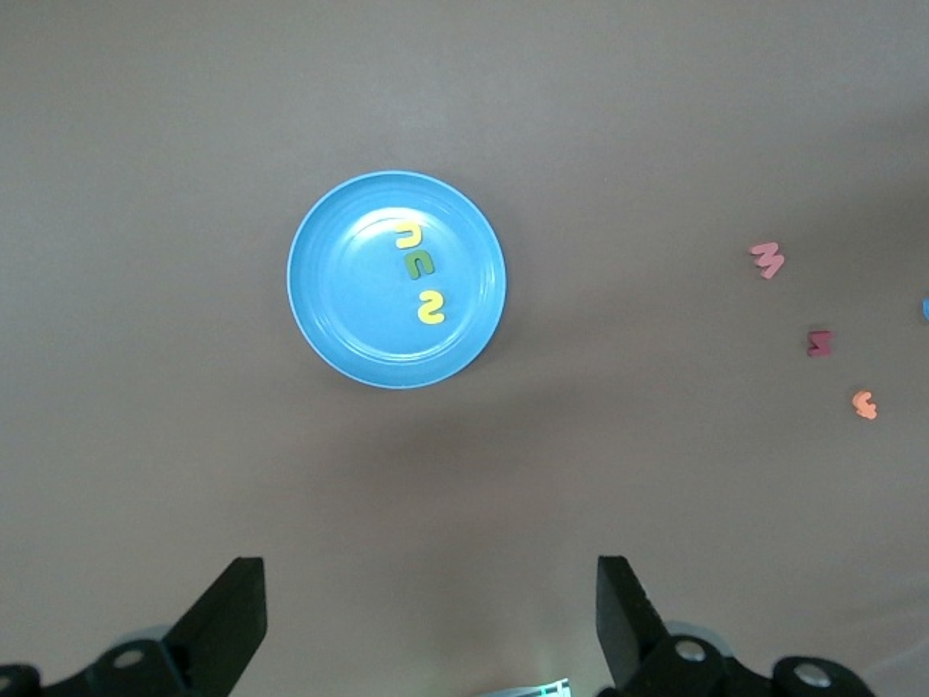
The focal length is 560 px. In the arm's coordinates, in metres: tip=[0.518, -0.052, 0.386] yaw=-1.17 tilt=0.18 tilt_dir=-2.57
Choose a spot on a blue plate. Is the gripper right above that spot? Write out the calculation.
Blue plate: at (395, 267)
Spot straight below the gripper: (444, 315)
Offset right in the picture ≈ -0.045 m
Offset up in the picture ≈ 0.046 m
Picture right, in the arm's axes = (cos(yaw), sin(yaw)) = (cos(-1.17), sin(-1.17)) = (0.390, -0.921)
Picture up, in the arm's axes = (-sin(yaw), cos(yaw)) = (0.921, 0.390)
Move = offset right × picture right + offset up × picture up = -0.045 × (0.390, -0.921) + 0.046 × (0.921, 0.390) = (0.025, 0.059) m
Goal = tip + move = (0.518, -0.052) + (0.025, 0.059) = (0.543, 0.007) m
Length of the move = √(0.025² + 0.059²) = 0.064 m
Lined up (within 0.02 m)? 0.064 ≥ 0.02, so no
